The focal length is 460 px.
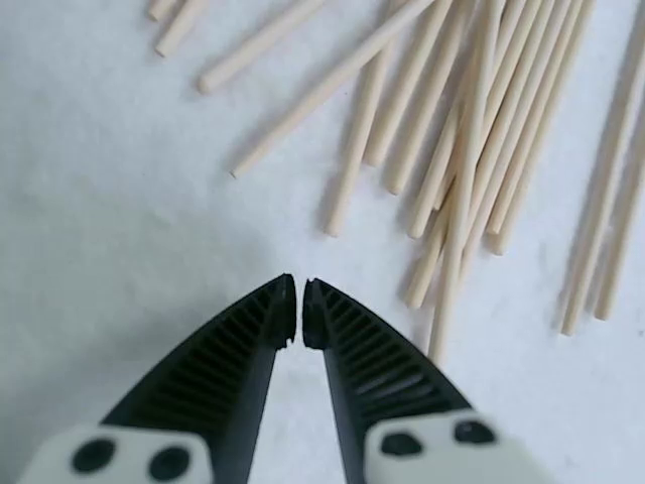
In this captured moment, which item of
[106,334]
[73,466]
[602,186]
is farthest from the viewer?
[602,186]

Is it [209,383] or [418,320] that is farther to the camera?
[418,320]

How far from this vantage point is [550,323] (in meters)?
0.191

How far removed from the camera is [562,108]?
0.629 feet

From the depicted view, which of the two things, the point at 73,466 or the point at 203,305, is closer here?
the point at 73,466

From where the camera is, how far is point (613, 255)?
196mm

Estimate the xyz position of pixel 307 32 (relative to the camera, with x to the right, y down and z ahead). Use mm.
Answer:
(-3, -70, 158)

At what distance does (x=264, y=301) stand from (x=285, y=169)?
0.051m

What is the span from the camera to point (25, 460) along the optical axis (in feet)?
0.424

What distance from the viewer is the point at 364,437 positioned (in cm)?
8.1

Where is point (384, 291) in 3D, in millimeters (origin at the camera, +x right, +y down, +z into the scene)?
(25, 20, 166)

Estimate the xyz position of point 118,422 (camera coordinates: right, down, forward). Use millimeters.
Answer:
(-36, 34, 83)

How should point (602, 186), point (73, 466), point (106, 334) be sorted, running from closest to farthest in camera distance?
point (73, 466) → point (106, 334) → point (602, 186)

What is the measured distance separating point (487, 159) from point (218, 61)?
104mm

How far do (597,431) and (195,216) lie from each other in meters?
0.190

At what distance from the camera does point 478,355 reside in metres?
0.179

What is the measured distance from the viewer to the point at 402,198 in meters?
0.169

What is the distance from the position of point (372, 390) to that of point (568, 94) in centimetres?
16.6

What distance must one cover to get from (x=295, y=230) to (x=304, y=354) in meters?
0.042

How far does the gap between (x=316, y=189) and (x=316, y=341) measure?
0.190 feet

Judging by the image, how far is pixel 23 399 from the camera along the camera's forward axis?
0.130 m

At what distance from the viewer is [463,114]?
0.560ft

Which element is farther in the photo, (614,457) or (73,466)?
(614,457)
